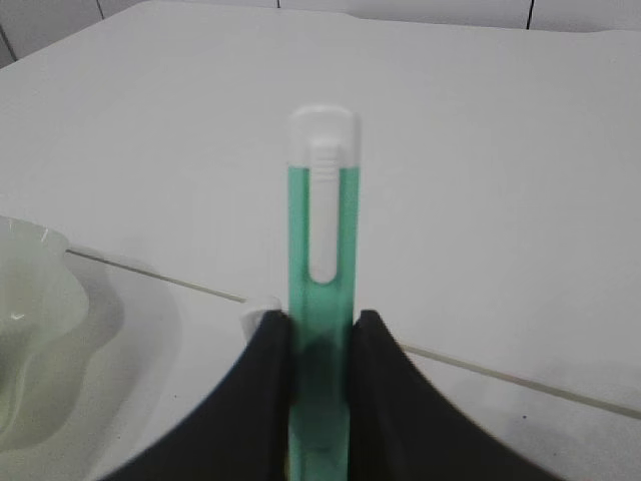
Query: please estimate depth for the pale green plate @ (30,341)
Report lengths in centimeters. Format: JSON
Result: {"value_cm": 31.8}
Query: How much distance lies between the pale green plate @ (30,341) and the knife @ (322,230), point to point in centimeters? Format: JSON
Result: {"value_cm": 29.5}
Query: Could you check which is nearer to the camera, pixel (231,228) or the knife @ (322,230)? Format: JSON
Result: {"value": "knife @ (322,230)"}
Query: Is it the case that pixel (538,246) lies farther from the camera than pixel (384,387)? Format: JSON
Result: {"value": true}
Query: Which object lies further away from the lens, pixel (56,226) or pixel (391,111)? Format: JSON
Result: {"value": "pixel (391,111)"}
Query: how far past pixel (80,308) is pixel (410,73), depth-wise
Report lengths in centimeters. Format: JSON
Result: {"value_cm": 32.4}
